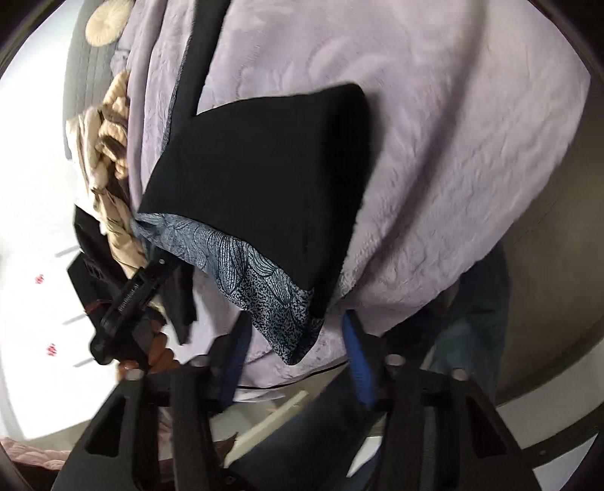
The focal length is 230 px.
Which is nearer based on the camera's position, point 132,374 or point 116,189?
point 132,374

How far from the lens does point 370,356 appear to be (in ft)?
0.269

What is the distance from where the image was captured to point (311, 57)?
0.105 metres

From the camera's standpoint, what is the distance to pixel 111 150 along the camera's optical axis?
0.524 metres

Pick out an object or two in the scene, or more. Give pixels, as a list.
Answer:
- round cushion (108,20)
- pants (264,169)

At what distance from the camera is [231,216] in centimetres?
15.6

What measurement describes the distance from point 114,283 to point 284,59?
917mm

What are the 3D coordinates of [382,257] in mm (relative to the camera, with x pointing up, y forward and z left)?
(0, 137, -54)

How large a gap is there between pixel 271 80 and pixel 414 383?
0.193 metres

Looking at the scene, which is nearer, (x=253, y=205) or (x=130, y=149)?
(x=253, y=205)

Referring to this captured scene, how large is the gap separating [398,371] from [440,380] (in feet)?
0.063

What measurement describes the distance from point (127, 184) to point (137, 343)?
28.43 inches

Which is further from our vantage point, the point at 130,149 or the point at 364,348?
the point at 130,149

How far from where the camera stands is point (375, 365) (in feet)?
0.252

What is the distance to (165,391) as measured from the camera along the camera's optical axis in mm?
63

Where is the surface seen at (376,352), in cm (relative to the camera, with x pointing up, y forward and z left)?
(-3.8, 8.4, -3.2)

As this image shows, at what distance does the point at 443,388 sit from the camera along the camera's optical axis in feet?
0.203

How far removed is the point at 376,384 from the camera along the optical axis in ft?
0.224
